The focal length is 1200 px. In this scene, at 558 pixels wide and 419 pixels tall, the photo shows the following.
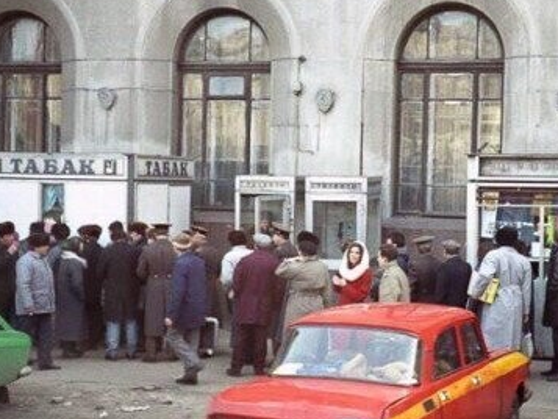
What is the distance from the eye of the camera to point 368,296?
14.9 meters

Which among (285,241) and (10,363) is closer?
(10,363)

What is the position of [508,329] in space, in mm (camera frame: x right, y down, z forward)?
(2676, 1395, 13883)

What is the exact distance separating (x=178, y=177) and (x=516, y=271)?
6732 mm

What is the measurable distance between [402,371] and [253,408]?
4.03 ft

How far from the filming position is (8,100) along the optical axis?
22.2m

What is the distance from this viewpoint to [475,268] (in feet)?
54.8

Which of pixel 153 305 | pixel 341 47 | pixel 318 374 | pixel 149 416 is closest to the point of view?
pixel 318 374

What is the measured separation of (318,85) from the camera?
1979cm

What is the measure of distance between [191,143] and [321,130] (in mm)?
2570

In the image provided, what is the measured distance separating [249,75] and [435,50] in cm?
327

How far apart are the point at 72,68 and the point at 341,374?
43.0 ft

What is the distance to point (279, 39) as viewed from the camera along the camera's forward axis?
19987 mm

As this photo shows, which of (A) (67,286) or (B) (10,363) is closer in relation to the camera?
(B) (10,363)

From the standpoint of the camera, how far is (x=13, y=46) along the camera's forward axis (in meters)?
22.1

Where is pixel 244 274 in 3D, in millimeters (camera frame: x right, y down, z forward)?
(-411, 783, 14607)

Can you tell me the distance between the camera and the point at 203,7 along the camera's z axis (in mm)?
20483

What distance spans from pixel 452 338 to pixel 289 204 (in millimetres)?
8895

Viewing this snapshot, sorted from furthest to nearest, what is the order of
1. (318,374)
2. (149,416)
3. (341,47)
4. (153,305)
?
(341,47) > (153,305) > (149,416) > (318,374)

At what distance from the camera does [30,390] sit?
46.6ft

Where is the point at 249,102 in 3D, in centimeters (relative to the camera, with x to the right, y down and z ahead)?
(-50, -183, 2067)

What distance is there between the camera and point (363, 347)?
9485 mm
